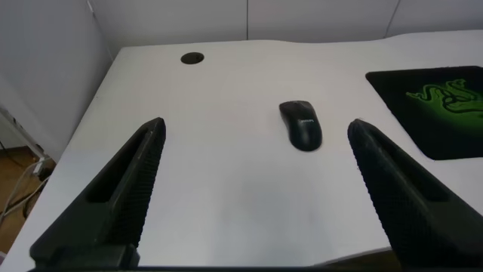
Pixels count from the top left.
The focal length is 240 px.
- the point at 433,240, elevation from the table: 0.240m
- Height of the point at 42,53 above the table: 0.126m
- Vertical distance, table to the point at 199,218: 0.000m
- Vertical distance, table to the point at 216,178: 0.000m
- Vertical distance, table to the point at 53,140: 0.024m
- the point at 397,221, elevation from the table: 0.228m
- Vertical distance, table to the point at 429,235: 0.239m
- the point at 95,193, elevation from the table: 0.243m
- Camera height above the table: 0.311m
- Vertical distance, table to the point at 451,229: 0.244m
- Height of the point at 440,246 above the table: 0.241m
